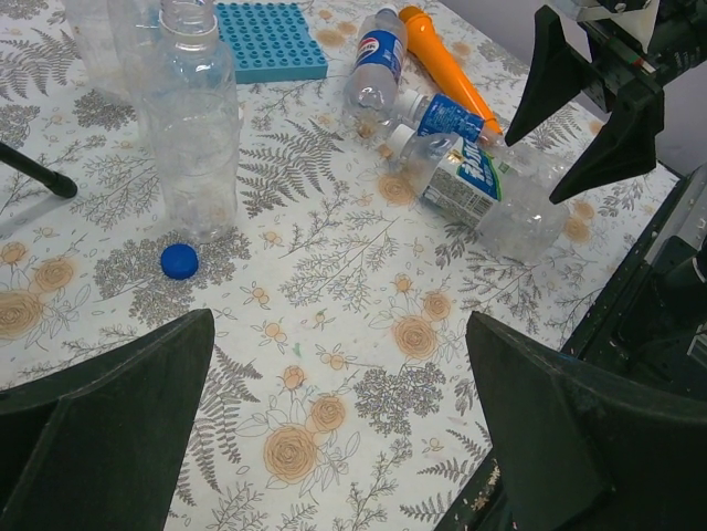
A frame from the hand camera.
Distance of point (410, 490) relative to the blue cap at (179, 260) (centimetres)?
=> 26.2 centimetres
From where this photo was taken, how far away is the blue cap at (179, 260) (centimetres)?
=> 36.7 centimetres
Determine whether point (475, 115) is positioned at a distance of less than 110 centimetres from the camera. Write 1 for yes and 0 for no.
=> 1
